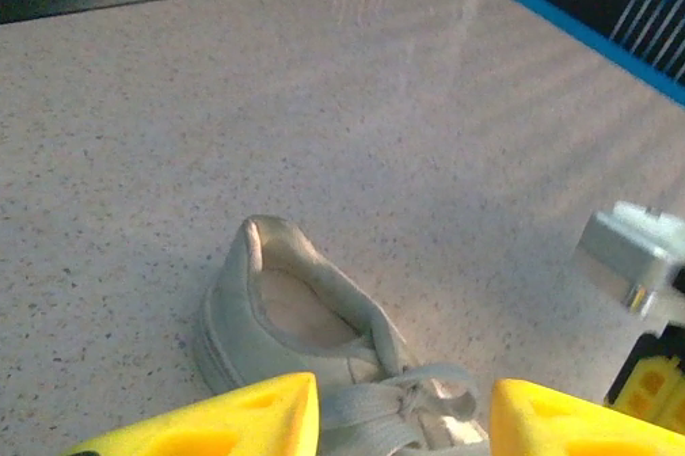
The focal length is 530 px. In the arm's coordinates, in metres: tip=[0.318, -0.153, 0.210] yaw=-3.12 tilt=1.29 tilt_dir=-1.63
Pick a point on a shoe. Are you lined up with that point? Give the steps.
Shoe: pixel (282, 297)
Going straight down, the gripper lands: below the image
Gap right in the image ≈ -0.029 m
Gap up in the image ≈ 0.112 m
Image right, in the arm's axes = (cos(yaw), sin(yaw)) = (cos(-3.12), sin(-3.12)) = (-1.000, -0.022)
Image up, in the arm's axes = (-sin(yaw), cos(yaw)) = (0.022, -1.000)
Move = gap right · image right + gap up · image up = -0.029 · (-1.000, -0.022) + 0.112 · (0.022, -1.000) = (0.031, -0.111) m
Goal = tip + move = (0.318, -0.153) + (0.031, -0.111) = (0.349, -0.264) m
Distance to move = √(0.031² + (-0.111)²) = 0.115 m
Lined up (within 0.02 m)? 0.115 ≥ 0.02, so no
